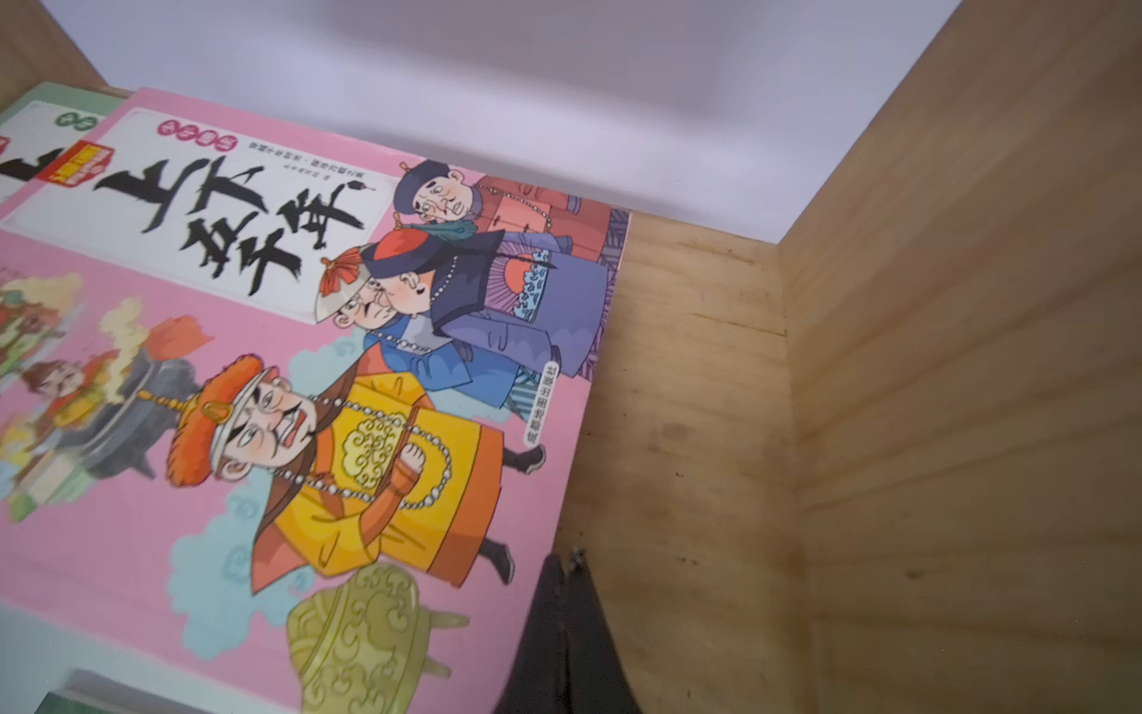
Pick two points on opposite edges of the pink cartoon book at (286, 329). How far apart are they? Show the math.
True span ≈ 18.1 cm
Edges: (201, 672), (335, 136)
Span in the image = √((335 - 201)² + (672 - 136)²) = 552 px
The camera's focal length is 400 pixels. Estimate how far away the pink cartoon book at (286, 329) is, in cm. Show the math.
Distance from the camera = focal length × true span / span in the image = 400 × 18.1 / 552 = 13.1 cm
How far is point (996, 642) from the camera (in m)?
0.077
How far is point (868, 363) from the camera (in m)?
0.125
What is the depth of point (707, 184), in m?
0.359
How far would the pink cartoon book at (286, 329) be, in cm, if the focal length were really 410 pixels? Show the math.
Distance from the camera = focal length × true span / span in the image = 410 × 18.1 / 552 = 13.4 cm
